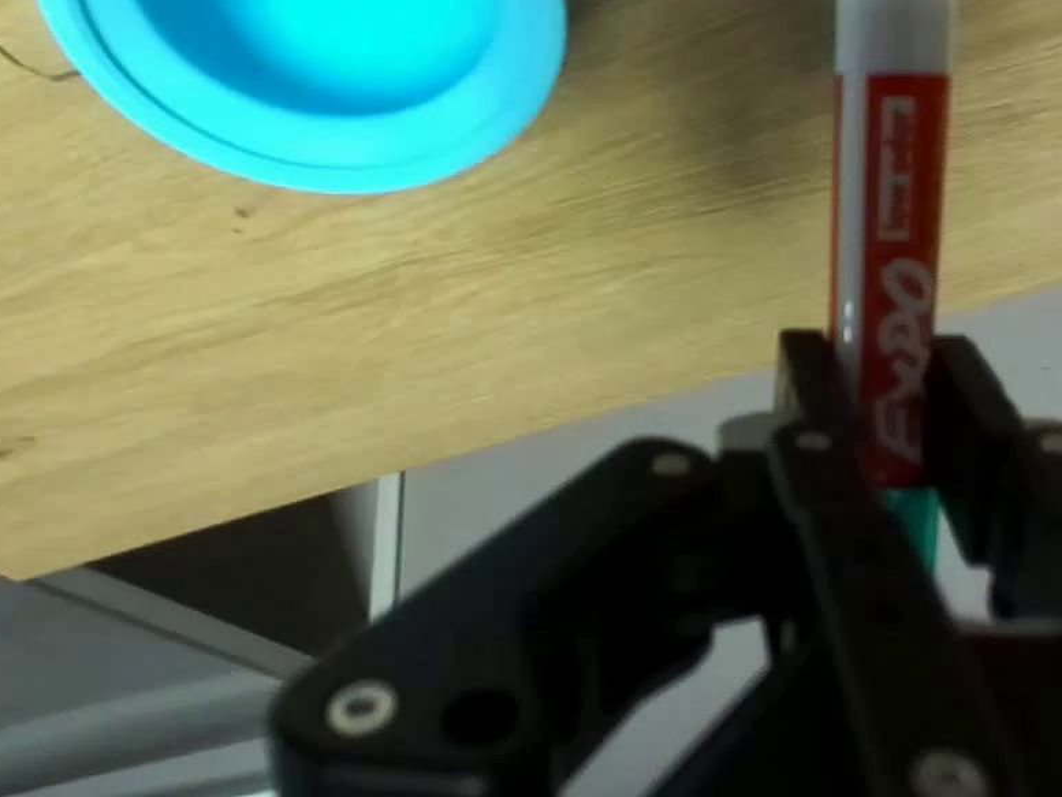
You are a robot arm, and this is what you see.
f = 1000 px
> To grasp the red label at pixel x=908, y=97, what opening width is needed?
Around 0.012 meters.
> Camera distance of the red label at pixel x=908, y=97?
Around 0.149 meters.
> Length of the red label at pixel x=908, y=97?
Around 0.063 meters.
